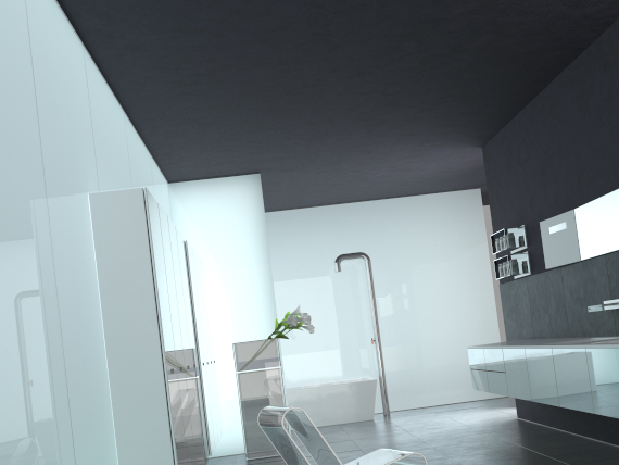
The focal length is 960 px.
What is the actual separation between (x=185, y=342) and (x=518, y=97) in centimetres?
483

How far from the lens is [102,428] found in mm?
6089

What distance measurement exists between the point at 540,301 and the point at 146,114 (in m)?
5.08

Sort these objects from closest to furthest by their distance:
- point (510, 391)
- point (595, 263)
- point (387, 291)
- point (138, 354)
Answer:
point (138, 354), point (595, 263), point (510, 391), point (387, 291)

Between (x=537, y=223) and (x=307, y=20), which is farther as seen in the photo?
(x=537, y=223)

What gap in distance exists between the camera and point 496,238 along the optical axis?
12445 millimetres

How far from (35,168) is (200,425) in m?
4.21

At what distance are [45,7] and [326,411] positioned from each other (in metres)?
10.7

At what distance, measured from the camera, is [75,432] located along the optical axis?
527cm

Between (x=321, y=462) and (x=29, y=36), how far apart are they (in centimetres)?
447

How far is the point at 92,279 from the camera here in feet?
21.1

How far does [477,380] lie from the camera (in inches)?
469

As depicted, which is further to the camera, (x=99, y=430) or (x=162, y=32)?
(x=162, y=32)

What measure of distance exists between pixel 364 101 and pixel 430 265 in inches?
295

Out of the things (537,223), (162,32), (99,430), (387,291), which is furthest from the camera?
(387,291)

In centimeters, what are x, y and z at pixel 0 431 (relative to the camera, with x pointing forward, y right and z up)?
(386, -124, -80)

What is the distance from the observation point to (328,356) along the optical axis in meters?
16.9

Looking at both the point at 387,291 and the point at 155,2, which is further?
the point at 387,291

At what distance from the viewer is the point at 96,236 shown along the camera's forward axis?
666 cm

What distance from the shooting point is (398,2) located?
7228 millimetres

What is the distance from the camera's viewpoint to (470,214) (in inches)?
681

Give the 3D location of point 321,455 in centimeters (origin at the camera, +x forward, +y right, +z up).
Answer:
(812, 11, -190)

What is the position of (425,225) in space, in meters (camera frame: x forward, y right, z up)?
(17.22, 2.07, 0.12)
